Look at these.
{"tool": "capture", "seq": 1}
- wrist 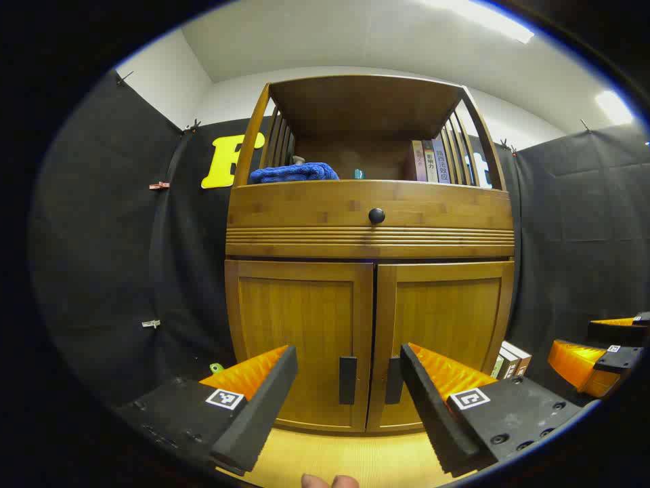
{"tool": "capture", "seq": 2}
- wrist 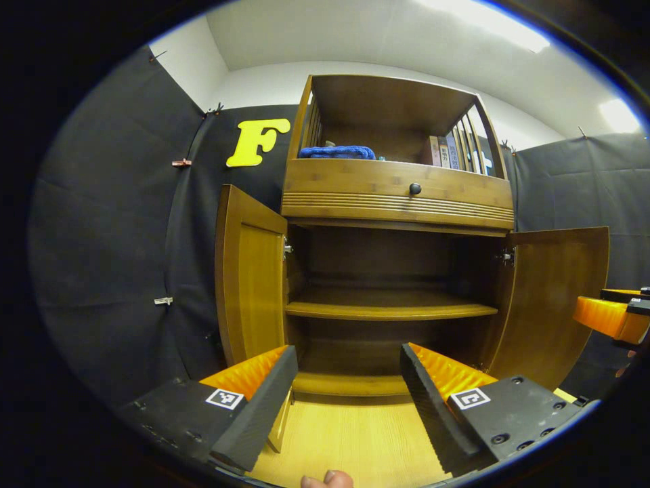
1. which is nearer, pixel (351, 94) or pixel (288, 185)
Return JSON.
{"result": "pixel (288, 185)"}
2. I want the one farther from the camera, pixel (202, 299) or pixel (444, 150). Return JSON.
{"result": "pixel (202, 299)"}
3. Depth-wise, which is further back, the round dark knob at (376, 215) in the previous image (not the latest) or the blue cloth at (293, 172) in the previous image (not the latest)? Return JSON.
{"result": "blue cloth"}
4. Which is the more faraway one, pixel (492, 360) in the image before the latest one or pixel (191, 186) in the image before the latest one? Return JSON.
{"result": "pixel (191, 186) in the image before the latest one"}
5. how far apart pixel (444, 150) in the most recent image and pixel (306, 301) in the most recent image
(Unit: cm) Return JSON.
{"result_cm": 74.9}
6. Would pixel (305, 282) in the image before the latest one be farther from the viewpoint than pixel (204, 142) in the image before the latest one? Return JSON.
{"result": false}
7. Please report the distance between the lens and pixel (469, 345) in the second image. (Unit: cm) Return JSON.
{"result_cm": 50.0}
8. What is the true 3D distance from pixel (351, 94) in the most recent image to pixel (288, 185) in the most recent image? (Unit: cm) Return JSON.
{"result_cm": 51.6}
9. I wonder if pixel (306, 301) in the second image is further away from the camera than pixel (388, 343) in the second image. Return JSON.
{"result": false}
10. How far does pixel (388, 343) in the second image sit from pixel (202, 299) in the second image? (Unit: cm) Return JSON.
{"result_cm": 87.1}
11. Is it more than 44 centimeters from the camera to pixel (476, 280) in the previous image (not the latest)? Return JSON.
{"result": false}
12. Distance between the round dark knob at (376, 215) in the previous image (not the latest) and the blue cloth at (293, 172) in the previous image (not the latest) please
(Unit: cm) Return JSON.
{"result_cm": 21.5}
